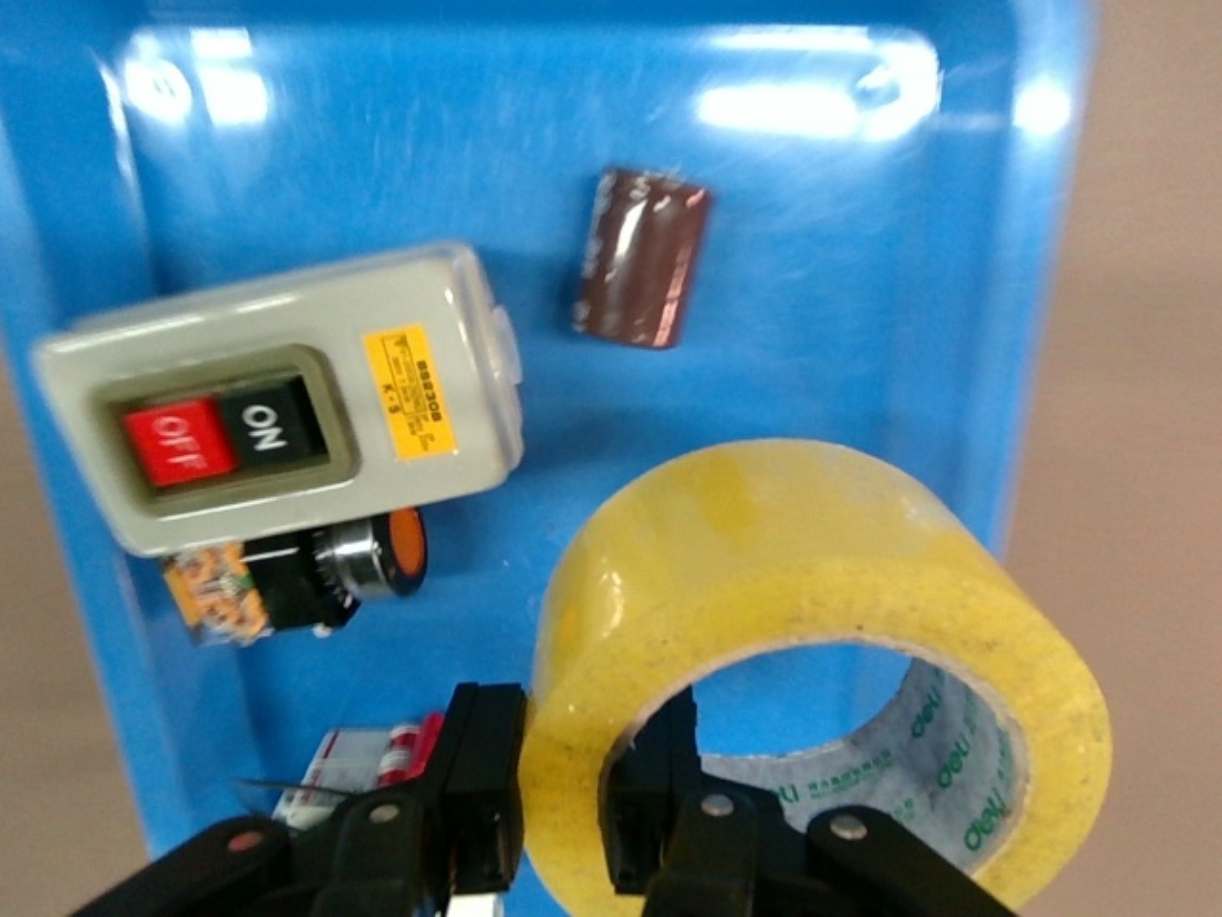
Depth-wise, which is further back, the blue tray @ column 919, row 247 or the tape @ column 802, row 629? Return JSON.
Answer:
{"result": "blue tray"}
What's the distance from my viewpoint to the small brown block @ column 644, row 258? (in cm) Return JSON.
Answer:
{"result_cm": 18.7}
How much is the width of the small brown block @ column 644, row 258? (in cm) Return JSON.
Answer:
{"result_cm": 2.8}
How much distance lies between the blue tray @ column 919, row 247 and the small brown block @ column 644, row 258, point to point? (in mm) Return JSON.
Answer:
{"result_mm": 83}
